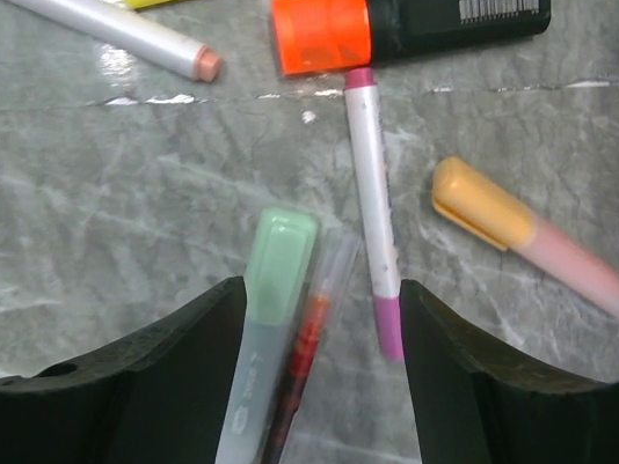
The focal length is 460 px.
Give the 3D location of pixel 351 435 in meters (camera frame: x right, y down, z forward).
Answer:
(0.020, 0.098, 0.217)

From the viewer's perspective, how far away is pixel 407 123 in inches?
7.27

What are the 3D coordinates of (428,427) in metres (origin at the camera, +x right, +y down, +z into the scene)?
(0.027, 0.044, 0.101)

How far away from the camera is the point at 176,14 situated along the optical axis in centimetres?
16.8

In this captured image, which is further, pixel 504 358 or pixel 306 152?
pixel 306 152

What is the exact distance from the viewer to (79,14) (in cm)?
16.0

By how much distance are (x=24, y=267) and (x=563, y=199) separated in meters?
0.229

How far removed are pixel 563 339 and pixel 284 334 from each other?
138mm

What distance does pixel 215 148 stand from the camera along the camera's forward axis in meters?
0.181

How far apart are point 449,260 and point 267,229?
8.3cm

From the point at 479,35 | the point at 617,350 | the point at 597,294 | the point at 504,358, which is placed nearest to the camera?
the point at 504,358

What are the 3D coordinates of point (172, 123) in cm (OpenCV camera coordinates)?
(-5.2, -4.2, 17.8)

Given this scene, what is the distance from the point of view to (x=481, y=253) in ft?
0.659

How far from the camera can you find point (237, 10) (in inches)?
6.69

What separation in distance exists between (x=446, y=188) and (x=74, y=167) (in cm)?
14.3

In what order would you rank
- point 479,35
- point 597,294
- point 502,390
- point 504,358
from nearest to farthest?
1. point 502,390
2. point 504,358
3. point 479,35
4. point 597,294

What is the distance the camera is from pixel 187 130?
179mm

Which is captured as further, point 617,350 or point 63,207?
point 617,350

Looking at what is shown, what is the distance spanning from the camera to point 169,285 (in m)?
0.192

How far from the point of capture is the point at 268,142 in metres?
0.182

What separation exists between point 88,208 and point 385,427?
16.5 cm

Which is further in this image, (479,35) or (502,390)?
(479,35)

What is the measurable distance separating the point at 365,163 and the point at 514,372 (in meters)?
0.117
